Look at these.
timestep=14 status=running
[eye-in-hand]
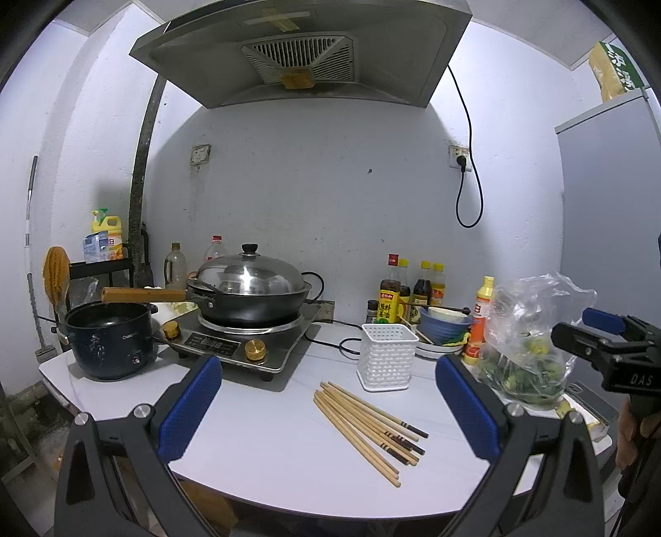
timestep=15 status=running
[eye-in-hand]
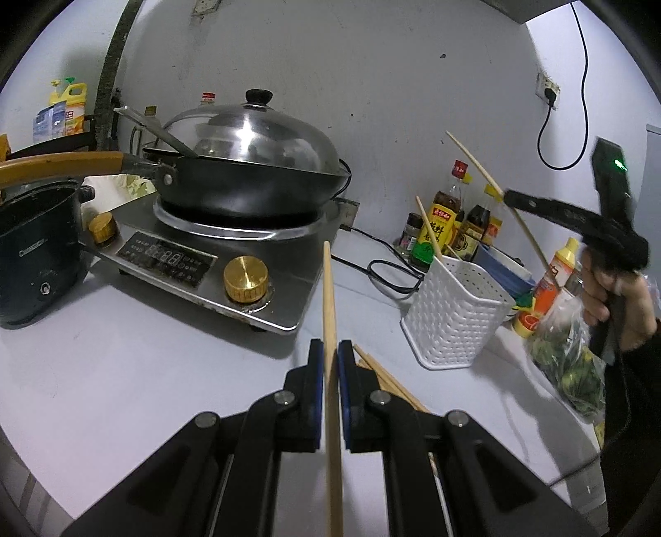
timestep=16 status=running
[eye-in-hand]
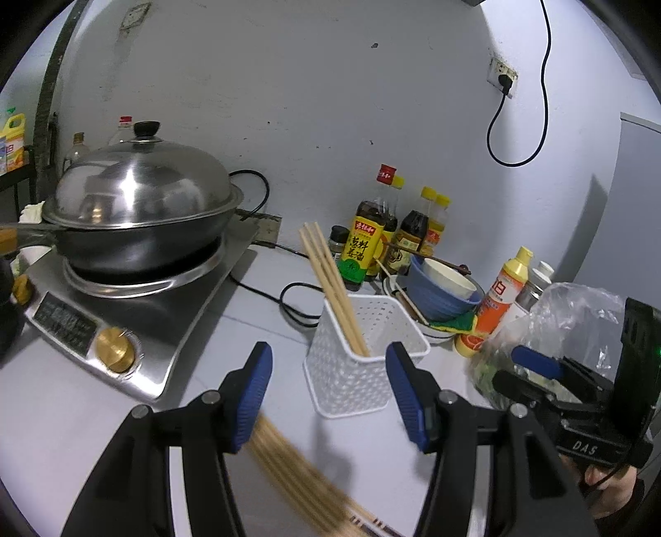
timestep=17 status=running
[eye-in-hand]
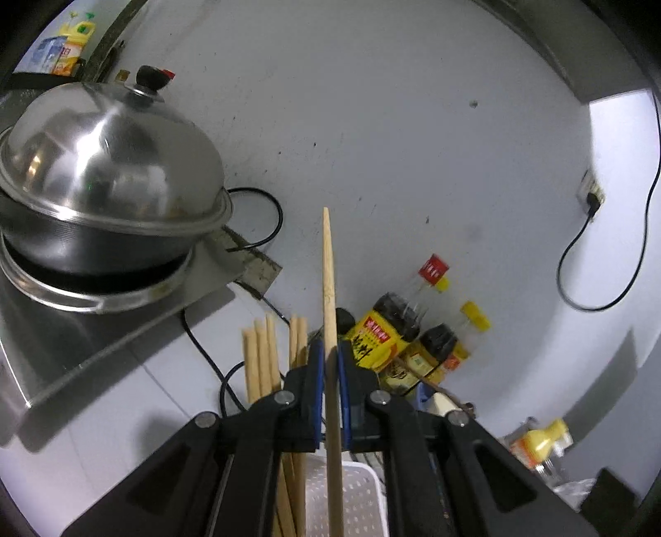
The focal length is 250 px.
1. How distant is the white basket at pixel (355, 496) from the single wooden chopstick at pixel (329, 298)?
165 millimeters
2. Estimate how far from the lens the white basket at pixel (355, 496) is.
149 millimeters
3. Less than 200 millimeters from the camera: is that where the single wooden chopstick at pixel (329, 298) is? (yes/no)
Yes
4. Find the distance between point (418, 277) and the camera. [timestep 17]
330 millimeters
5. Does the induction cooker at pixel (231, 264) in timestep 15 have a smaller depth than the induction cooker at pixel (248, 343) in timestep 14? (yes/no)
Yes
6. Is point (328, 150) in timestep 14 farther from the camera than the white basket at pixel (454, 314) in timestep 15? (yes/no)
Yes
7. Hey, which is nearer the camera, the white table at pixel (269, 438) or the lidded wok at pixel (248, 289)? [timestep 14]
The white table
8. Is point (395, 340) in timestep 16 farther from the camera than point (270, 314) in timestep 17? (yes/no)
No
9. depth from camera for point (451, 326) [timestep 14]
595 millimeters
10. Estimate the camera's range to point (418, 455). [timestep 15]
52 millimeters
